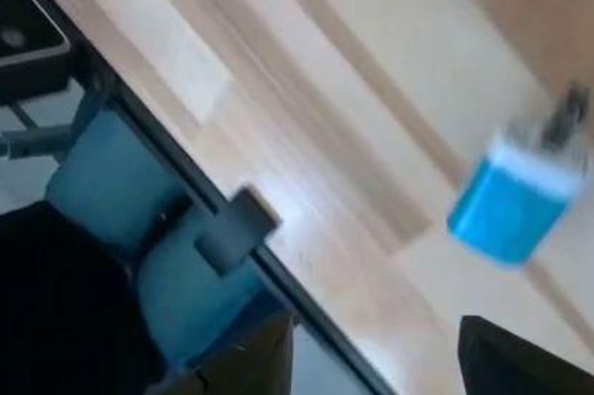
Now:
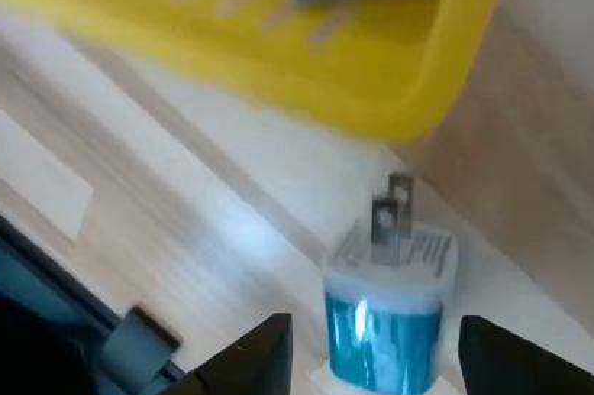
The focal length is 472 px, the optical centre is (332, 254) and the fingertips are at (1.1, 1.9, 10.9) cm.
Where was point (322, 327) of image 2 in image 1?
[431, 205]
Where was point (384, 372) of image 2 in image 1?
[498, 235]
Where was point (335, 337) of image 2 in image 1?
[472, 198]
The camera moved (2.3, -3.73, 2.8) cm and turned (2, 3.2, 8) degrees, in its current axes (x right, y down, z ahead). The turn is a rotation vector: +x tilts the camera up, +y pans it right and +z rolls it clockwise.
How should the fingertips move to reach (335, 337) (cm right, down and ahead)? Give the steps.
Same point in image 1: (472, 198)
Lens distortion: small
With the camera's turn undone = (472, 198) rotated by (-2, -3.2, -8) degrees = (436, 199)
Disparity in y = 199 - 337 = -138 px
Pixels from centre = 199 - 254 = -55 px
Depth = (focal length * move down - pixels from centre * move ahead) / disparity = (472 * (-3.73) - (-55) * 2.8) / (-138) = (-1760.56 - (-154)) / (-138) = -1606.56 / (-138) = 11.6 cm
Right of the camera = (x - centre x) * depth / focal length = (335 - 332) * 11.6 / 472 = 0.1 cm
Down from the camera = (y - centre y) * depth / focal length = (337 - 254) * 11.6 / 472 = 2.0 cm
Offset = (right, down, depth) - fingertips = (0.1, 2.0, 11.6) - (1.1, 1.9, 10.9) = (-1.0, 0.1, 0.7) cm
Between the fingers? maybe
